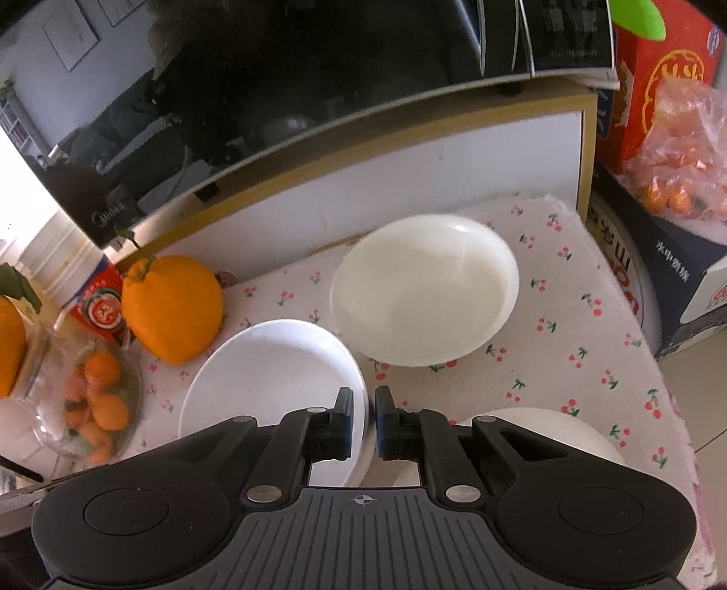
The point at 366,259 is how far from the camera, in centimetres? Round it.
22 centimetres
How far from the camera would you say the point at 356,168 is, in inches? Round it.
10 inches
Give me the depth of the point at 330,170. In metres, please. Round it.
0.25 metres
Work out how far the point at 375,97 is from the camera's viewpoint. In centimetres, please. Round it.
17 centimetres
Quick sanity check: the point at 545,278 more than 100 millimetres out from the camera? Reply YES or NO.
YES
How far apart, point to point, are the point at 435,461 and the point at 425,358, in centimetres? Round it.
11 centimetres
